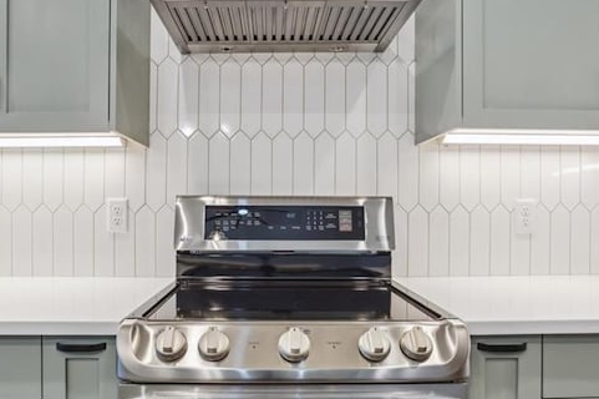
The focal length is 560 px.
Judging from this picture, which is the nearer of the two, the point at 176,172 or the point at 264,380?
the point at 264,380

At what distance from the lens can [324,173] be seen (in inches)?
74.7

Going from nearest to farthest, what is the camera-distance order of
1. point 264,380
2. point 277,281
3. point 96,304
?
point 264,380 → point 96,304 → point 277,281

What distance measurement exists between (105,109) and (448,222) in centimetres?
116

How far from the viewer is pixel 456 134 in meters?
1.66

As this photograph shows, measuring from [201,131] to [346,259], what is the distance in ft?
2.13

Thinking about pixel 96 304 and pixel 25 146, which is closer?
pixel 96 304

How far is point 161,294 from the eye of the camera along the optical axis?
60.1 inches

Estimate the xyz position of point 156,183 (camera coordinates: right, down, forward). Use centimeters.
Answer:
(-48, -5, 188)

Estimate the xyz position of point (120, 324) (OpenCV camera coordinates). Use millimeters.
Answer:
(-391, 273, 1213)

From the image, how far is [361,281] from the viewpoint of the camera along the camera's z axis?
1.74 metres

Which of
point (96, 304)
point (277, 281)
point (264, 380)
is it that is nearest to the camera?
point (264, 380)

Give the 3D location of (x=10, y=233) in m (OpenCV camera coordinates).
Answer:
(-0.97, 0.11, 1.86)

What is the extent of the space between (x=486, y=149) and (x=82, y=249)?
1.40 metres

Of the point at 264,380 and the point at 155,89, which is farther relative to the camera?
the point at 155,89

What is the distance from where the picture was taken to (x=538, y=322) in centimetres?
128

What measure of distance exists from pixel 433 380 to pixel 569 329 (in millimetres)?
356

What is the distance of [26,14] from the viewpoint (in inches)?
60.6

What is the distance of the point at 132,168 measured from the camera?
187cm

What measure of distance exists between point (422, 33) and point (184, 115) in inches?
32.6

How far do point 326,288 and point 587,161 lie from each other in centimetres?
102

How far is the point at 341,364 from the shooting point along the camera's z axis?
1173 mm

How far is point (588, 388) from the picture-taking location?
130 cm
